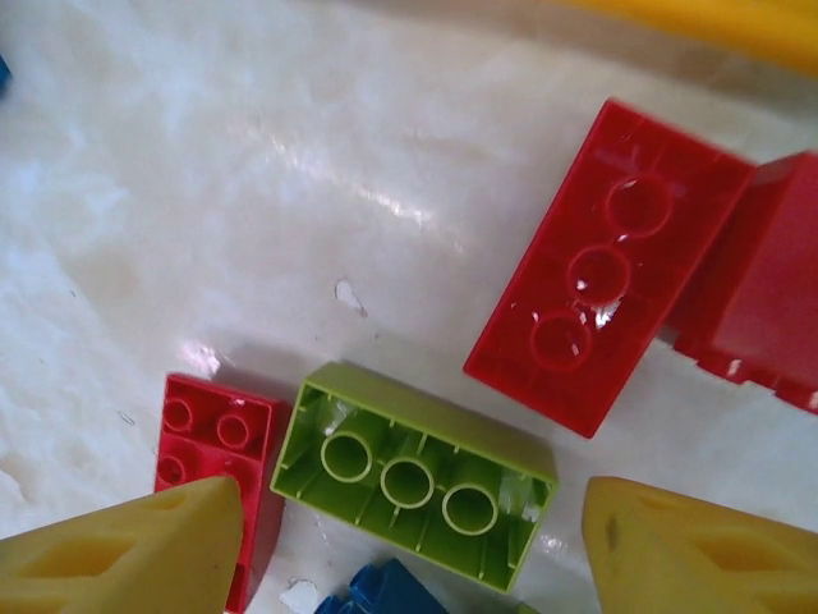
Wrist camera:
Which direction, left or right, is a sideways-moving arm going if it passes over the upturned lime brick near (409, 475) before the long red brick near (601, 269)?
right
Is the long red brick near (601, 269) closest to the left or right edge of the photo?
right
